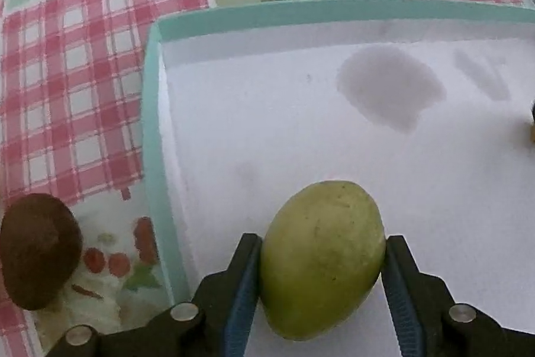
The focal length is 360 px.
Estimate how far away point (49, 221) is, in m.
0.093
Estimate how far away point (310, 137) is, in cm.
15.7
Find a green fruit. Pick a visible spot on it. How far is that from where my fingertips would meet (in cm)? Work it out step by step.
Where the fingertips would meet: at (317, 242), depth ≈ 13.1 cm
Green fruit: at (323, 245), depth ≈ 10.1 cm
Ahead = object depth − fingertip depth = 10.1 − 13.1 = -3.0 cm
Right of the fingertips ≈ 0.2 cm
Down from the fingertips ≈ -0.7 cm
Distance = √(ahead² + right² + down²) = √((-3.0)² + 0.2² + (-0.7)²) = 3.1 cm
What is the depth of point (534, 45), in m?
0.234
